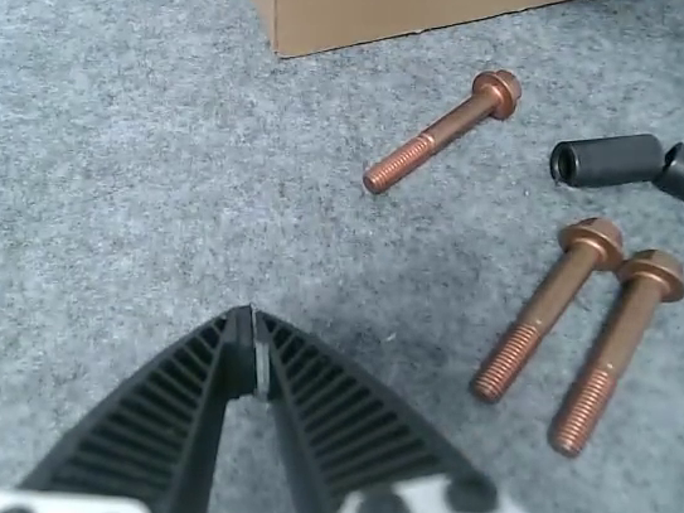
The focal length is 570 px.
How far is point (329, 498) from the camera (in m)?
0.08
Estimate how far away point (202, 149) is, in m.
0.22
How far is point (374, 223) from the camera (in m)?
0.21
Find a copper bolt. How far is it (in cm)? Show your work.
Pixel: (495, 88)
Endpoints: (367, 171), (517, 81)
Size in pixels = √((517 − 367)² + (171 − 81)²) = 175 px
Real size ≈ 7.1 cm
Depth = focal length × real size / size in pixels = 570 × 7.1 / 175 = 23.1 cm
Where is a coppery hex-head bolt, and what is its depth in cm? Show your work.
Pixel: (651, 276)
Endpoints: (552, 432), (669, 256)
Size in pixels = √((669 − 552)² + (432 − 256)²) = 211 px
Real size ≈ 7.0 cm
Depth = focal length × real size / size in pixels = 570 × 7.0 / 211 = 18.9 cm
